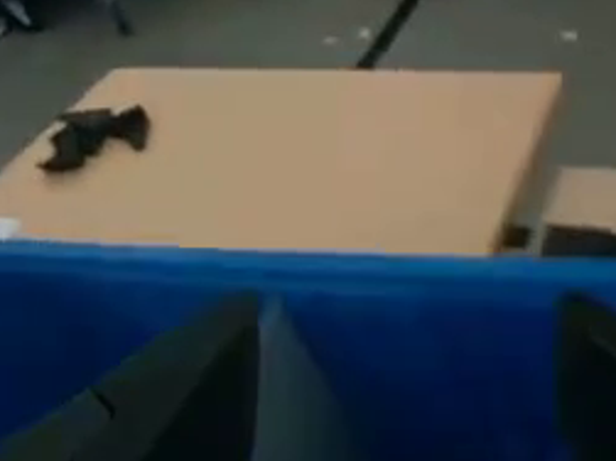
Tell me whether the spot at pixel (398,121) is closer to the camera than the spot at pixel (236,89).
Yes
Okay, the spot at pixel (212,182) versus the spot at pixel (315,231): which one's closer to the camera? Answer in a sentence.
The closer one is the spot at pixel (315,231).
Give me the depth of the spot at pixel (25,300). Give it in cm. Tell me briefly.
Around 63.2 centimeters.
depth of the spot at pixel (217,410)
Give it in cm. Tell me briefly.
8.1 centimeters or so.
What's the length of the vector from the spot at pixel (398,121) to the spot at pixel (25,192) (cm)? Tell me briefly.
approx 50.7 centimeters
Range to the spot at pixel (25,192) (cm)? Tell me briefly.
About 107.2 centimeters from the camera.
